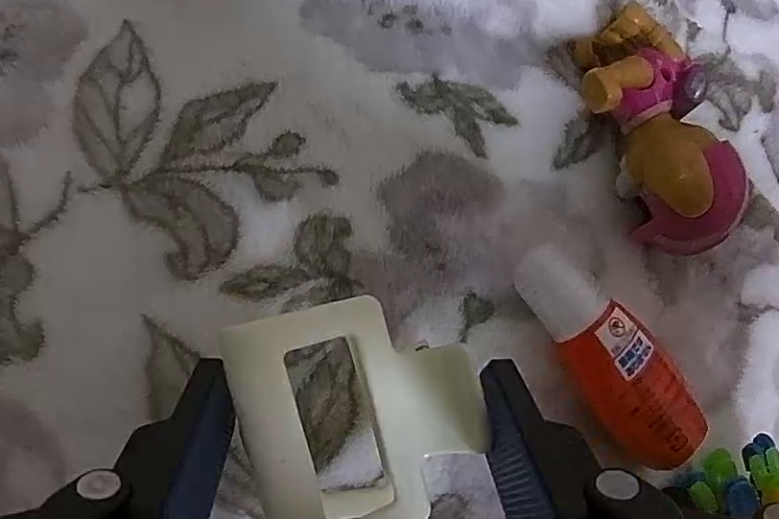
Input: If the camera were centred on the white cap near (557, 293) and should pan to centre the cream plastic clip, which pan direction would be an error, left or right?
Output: right
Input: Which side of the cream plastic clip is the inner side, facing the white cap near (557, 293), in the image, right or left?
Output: right
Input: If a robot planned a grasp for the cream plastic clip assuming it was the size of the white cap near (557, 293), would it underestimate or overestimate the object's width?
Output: underestimate
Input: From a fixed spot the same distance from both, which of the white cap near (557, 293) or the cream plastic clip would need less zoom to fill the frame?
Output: the cream plastic clip
